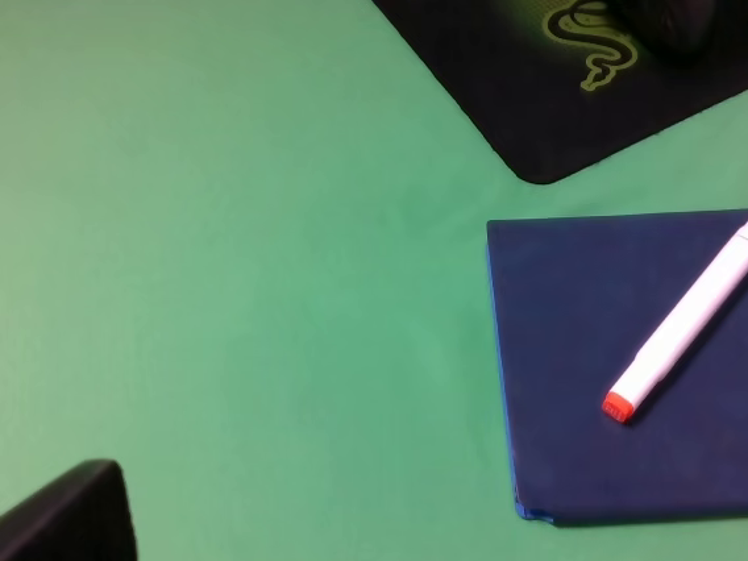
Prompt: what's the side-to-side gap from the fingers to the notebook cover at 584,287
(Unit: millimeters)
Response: Right: 77 mm

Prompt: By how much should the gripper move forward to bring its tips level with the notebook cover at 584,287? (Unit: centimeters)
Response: 27.5 cm

